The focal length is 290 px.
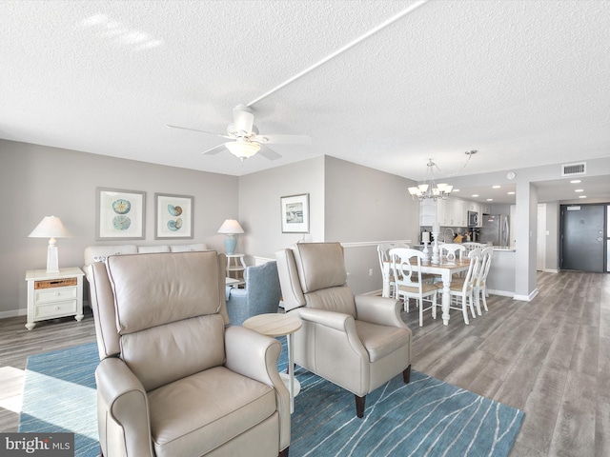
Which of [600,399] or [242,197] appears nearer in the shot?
[600,399]

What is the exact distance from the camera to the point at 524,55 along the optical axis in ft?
6.14

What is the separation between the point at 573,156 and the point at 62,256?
307 inches

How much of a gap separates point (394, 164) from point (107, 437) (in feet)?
16.2

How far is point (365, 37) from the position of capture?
172 centimetres

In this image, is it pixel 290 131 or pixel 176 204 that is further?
pixel 176 204

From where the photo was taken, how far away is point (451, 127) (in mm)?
3168

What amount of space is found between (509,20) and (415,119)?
1400 millimetres

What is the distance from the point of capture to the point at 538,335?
3404 mm

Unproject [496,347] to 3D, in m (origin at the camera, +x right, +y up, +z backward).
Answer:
(2.06, -1.28, -3.07)

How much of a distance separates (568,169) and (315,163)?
408 centimetres

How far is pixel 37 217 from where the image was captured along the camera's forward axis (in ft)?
13.3

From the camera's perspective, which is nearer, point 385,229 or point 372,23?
point 372,23

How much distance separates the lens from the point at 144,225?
499 centimetres

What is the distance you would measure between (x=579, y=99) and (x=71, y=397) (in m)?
4.75

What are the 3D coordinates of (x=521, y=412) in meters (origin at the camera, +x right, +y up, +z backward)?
(1.50, -1.27, -1.97)

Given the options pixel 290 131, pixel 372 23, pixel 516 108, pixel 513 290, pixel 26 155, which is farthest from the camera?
pixel 513 290

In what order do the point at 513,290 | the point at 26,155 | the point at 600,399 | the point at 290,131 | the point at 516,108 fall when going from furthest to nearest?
1. the point at 513,290
2. the point at 26,155
3. the point at 290,131
4. the point at 516,108
5. the point at 600,399

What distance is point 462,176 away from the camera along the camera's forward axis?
5.81 m

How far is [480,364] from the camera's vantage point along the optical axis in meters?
2.69

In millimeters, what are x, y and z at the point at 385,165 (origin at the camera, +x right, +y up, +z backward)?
(1441, 1134, -5109)

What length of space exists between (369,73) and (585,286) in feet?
24.4

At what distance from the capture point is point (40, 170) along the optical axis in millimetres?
4059
